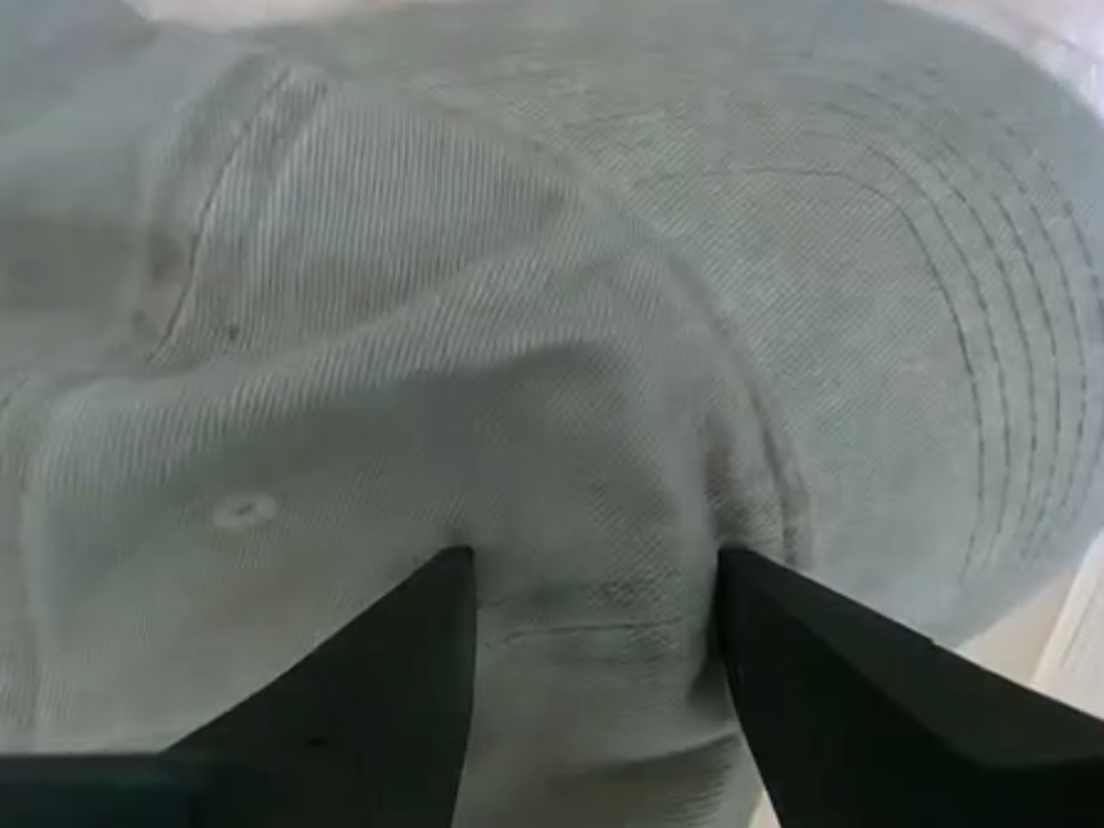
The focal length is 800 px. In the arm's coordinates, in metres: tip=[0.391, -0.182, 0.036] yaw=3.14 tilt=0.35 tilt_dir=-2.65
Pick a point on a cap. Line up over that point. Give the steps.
Cap: at (853, 275)
Going straight down, the gripper lands at: (587, 573)
Gap right in the image ≈ 0.043 m
Gap up in the image ≈ 0.040 m
Image right, in the arm's axes = (cos(yaw), sin(yaw)) = (cos(3.14), sin(3.14)) = (-1.000, 0.002)
Image up, in the arm's axes = (-sin(yaw), cos(yaw)) = (-0.002, -1.000)
Move = gap right · image right + gap up · image up = 0.043 · (-1.000, 0.002) + 0.040 · (-0.002, -1.000) = (-0.043, -0.040) m
Target = tip + move = (0.391, -0.182) + (-0.043, -0.040) = (0.348, -0.222) m
Distance to move = √((-0.043)² + (-0.040)²) = 0.059 m
Already lined up (within 0.02 m)? 0.059 ≥ 0.02, so no
